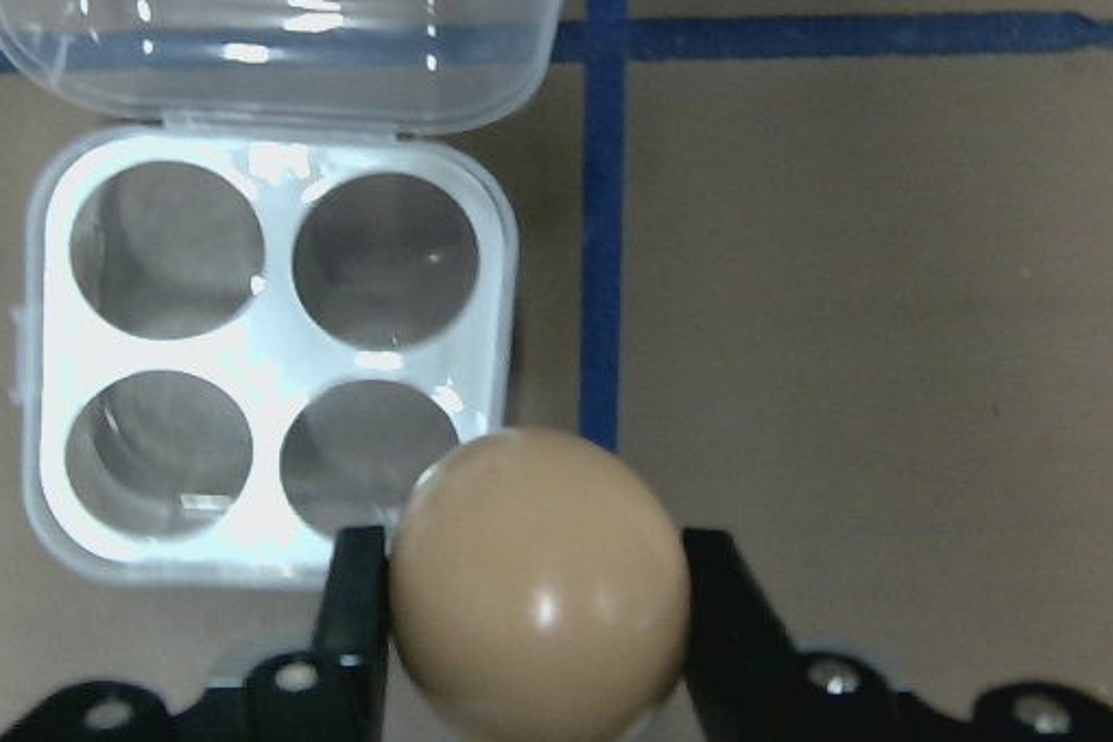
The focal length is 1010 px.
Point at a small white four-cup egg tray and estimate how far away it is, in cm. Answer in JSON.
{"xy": [265, 324], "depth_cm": 22.0}
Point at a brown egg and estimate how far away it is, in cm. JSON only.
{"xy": [537, 570], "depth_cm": 13.3}
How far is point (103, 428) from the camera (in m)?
0.239
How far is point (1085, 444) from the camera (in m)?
0.259
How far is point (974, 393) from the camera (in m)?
0.257
